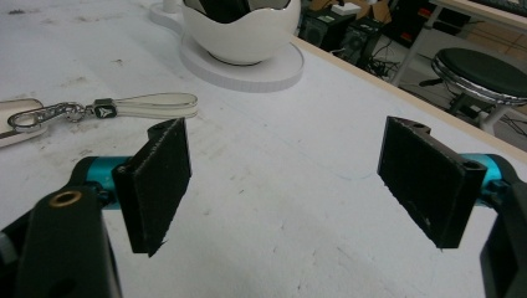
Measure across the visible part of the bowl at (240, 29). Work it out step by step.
Real span ≈ 11.9 cm
Edges: (188, 32), (293, 32)
Span in the image = 293 - 188 = 105 px
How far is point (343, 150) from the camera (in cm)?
26.9
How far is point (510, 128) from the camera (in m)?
1.700
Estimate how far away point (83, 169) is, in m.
0.083
